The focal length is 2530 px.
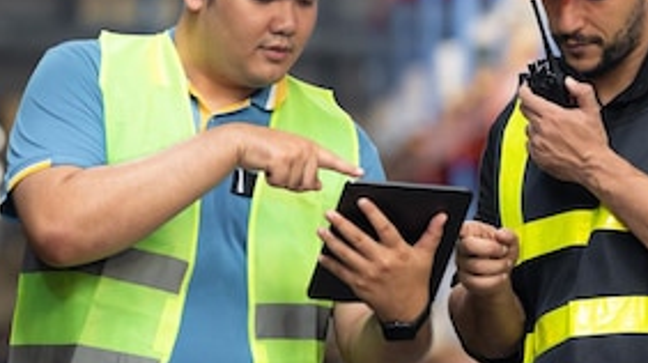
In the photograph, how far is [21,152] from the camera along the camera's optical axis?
4065mm

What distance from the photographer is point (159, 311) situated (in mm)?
4053

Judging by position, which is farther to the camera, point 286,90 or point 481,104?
point 481,104

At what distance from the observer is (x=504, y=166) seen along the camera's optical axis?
4.42 meters

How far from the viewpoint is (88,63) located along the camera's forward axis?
164 inches

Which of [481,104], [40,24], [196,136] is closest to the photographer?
[196,136]

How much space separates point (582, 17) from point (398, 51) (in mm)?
20429

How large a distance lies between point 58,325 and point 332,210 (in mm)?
486

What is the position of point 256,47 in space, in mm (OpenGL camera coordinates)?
(-110, 219, -4126)

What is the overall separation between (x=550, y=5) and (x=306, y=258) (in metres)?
0.59

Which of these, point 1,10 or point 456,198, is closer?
point 456,198

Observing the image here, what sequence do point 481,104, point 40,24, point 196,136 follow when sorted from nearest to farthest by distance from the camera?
1. point 196,136
2. point 481,104
3. point 40,24

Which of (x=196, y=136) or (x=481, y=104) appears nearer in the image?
(x=196, y=136)

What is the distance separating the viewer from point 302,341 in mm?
4136

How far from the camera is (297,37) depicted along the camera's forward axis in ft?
13.7

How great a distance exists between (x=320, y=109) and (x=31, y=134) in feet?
1.76

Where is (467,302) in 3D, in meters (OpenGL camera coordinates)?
(0.25, -0.21, -4.32)

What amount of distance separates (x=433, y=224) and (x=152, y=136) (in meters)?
0.48

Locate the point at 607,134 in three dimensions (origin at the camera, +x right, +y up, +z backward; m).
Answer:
(0.47, 0.08, -4.21)

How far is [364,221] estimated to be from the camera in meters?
4.09

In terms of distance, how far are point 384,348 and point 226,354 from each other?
31cm

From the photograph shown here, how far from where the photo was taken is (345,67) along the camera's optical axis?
90.4ft

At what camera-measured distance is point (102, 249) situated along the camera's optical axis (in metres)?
3.94
